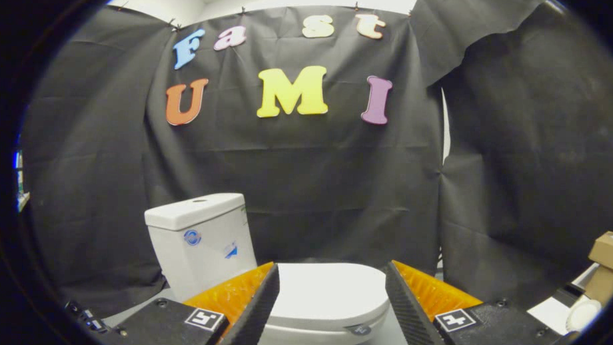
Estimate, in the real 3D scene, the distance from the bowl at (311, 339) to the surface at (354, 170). around 98.2 cm
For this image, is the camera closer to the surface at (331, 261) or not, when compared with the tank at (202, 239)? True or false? false
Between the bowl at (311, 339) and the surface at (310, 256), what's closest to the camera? the bowl at (311, 339)
